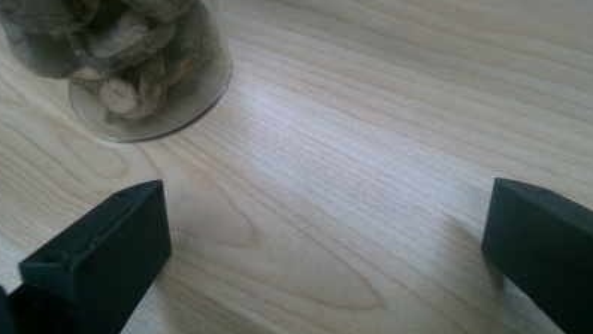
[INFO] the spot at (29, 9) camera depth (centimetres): 6.4
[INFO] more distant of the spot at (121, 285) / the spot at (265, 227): spot at (265, 227)
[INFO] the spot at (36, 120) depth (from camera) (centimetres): 10.6
